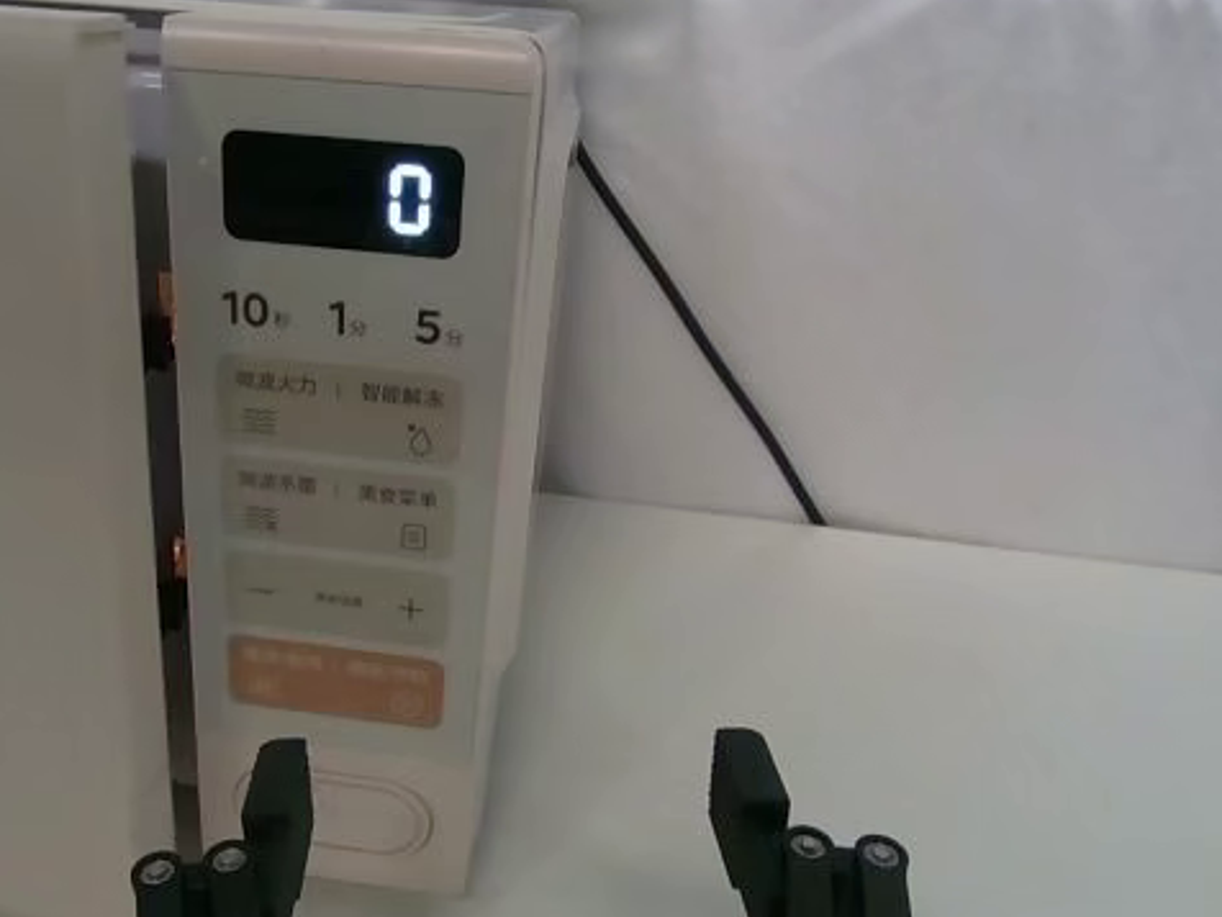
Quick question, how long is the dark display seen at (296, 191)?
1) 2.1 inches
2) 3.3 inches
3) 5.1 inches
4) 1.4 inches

1) 2.1 inches

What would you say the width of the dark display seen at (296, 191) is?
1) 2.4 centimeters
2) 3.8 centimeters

1) 2.4 centimeters

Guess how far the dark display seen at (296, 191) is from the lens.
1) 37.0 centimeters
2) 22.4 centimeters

2) 22.4 centimeters

